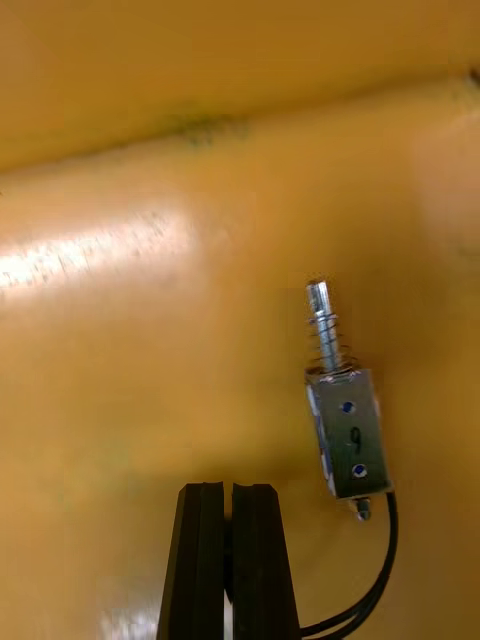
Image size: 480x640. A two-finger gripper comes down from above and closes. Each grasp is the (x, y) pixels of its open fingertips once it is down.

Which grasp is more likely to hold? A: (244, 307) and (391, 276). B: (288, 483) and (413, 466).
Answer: B

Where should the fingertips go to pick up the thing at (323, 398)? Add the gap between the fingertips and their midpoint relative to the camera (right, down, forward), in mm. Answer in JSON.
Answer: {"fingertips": [[268, 424], [412, 395]], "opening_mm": 39, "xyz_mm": [29, 27, 105]}

